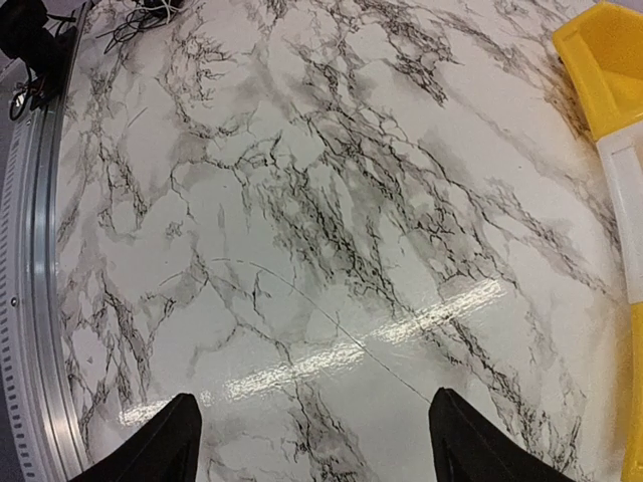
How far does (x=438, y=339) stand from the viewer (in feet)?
0.656

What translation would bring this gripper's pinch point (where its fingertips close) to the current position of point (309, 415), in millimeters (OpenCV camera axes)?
(-3, 59, 105)

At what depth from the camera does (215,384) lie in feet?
0.705

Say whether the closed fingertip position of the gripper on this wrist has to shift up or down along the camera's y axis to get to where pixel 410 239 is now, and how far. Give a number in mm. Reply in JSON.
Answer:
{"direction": "up", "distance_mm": 51}

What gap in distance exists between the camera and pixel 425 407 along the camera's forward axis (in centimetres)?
18.8

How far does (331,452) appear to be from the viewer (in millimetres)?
188

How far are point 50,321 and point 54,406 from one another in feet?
0.263

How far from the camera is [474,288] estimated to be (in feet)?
0.674

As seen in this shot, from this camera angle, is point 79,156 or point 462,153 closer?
point 462,153

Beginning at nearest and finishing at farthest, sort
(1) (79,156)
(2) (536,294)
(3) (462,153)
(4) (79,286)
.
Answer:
(2) (536,294)
(3) (462,153)
(4) (79,286)
(1) (79,156)

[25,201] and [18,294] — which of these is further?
[25,201]

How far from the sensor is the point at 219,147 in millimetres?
277

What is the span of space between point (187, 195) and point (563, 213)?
0.290 m

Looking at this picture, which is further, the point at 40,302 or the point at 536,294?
the point at 40,302

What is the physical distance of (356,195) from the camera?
9.46 inches

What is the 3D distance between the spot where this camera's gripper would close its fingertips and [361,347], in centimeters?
11.8

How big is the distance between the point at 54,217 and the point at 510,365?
426 millimetres

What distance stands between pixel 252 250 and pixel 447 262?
133 mm

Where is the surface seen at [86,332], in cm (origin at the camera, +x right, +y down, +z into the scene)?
(-19.3, 8.0, 24.5)

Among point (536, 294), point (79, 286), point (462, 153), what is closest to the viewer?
point (536, 294)

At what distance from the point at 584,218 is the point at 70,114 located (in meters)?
0.550

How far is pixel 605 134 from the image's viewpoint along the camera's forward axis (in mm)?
183

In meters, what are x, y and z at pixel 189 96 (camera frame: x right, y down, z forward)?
(-0.121, -0.139, 0.306)

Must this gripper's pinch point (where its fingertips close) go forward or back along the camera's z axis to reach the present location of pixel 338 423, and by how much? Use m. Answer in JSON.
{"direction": "forward", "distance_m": 0.101}

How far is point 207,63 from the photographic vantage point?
319 millimetres

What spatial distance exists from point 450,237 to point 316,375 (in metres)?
0.124

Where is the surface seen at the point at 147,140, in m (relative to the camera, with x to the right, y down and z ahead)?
(-0.159, -0.095, 0.298)
